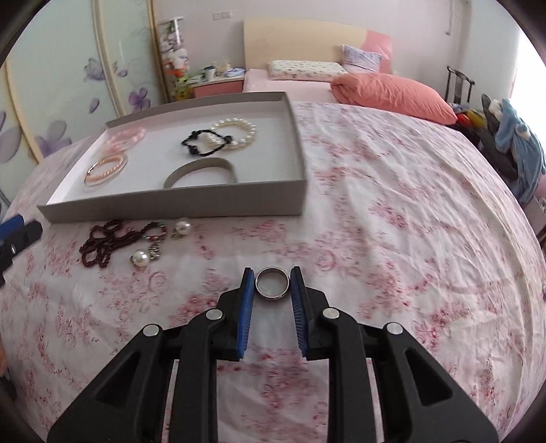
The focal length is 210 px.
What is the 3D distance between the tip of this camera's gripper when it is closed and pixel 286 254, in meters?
0.02

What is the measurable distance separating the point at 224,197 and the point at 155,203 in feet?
0.18

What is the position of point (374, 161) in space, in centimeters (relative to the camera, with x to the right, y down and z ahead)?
(11.3, -6.6, 20.8)

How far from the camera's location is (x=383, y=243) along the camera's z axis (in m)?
0.14

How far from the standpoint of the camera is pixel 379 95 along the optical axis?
0.80 meters

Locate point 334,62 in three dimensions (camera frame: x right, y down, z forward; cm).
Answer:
(60.5, -154.7, 154.8)

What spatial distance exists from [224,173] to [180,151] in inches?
3.15

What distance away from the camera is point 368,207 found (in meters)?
0.16

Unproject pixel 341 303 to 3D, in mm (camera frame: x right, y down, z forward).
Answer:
(42, 50, 117)

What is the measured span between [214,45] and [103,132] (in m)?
1.95

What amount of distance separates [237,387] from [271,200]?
0.12 metres

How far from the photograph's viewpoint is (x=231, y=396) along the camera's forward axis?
8.3cm

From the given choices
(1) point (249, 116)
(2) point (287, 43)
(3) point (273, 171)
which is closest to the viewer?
(3) point (273, 171)

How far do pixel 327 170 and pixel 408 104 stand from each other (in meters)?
1.04

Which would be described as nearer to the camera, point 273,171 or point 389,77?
point 273,171

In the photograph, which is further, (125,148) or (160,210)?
(125,148)

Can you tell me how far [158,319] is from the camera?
4.30 inches

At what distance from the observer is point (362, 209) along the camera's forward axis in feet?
0.53

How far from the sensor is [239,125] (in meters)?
0.25

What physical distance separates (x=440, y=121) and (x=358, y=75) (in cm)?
54.9

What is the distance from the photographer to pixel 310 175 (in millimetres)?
191

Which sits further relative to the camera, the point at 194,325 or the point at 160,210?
the point at 160,210

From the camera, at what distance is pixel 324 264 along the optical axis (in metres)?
0.13

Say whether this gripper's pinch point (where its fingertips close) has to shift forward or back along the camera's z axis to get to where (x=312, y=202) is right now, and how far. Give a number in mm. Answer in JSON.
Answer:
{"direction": "forward", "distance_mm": 39}

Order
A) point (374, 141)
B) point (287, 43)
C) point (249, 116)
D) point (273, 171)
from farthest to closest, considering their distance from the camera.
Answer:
point (287, 43)
point (249, 116)
point (374, 141)
point (273, 171)

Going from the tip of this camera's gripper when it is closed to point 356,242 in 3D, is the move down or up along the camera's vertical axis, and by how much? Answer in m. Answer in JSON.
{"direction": "up", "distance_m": 0.021}

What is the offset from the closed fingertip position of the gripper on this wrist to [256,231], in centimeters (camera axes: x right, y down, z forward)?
(-1.3, -2.9, 2.3)
